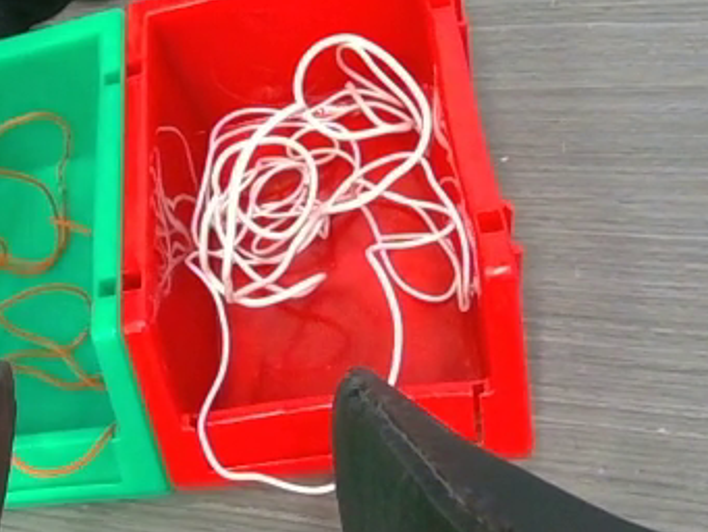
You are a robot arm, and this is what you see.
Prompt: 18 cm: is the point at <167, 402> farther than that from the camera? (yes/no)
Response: Yes.

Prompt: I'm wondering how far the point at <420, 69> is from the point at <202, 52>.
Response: Around 8.6 cm.

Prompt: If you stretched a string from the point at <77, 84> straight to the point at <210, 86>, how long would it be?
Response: Around 5.6 cm.

